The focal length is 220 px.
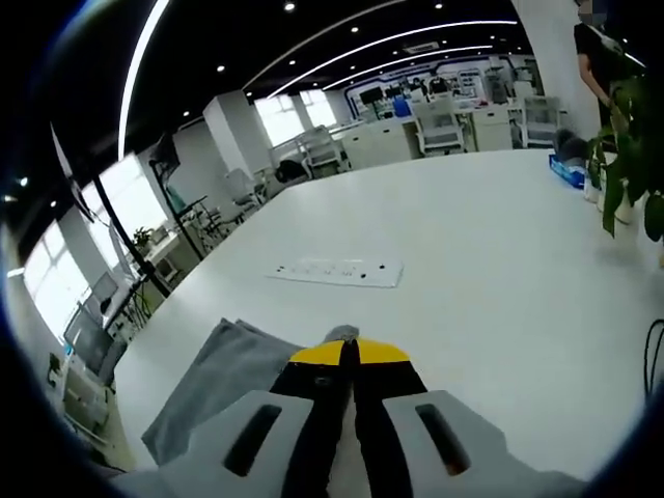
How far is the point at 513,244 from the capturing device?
0.277 metres

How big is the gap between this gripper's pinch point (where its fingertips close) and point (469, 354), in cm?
15.2

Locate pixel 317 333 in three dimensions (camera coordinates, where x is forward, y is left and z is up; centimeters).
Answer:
(29.1, 3.7, -12.8)

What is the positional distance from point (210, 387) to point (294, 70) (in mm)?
5976

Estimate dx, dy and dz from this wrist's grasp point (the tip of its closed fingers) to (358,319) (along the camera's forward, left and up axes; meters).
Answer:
(0.163, -0.009, -0.050)

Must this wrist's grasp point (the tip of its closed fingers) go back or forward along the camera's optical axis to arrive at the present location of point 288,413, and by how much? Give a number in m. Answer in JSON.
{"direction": "back", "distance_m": 0.075}

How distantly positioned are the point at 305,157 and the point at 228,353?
2.951m

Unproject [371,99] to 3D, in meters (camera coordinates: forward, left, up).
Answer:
(4.873, -0.734, 3.768)

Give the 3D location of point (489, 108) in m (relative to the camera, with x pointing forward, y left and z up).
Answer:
(1.653, -1.562, 1.445)

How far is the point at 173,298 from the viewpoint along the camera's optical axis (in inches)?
22.41

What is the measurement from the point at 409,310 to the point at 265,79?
572.3 cm

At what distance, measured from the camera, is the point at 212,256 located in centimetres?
73.1

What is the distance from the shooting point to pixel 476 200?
41.1cm

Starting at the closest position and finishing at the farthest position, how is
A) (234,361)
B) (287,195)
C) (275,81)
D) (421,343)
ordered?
(421,343) → (234,361) → (287,195) → (275,81)

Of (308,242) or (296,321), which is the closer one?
(296,321)

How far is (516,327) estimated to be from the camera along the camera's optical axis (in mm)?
180

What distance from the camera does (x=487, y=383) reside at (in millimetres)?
151

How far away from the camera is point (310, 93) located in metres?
5.852

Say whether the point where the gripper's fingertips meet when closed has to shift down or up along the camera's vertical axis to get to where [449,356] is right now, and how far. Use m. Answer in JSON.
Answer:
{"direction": "down", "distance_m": 0.068}

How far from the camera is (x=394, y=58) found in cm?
470.0

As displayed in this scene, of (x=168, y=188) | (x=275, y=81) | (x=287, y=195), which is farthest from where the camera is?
(x=275, y=81)

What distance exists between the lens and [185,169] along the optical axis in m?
3.678

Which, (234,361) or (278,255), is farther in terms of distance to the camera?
(278,255)

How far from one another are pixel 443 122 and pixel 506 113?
2.607 feet

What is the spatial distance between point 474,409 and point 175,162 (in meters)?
2.095

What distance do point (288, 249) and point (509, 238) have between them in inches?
18.87

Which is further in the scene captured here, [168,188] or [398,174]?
[168,188]
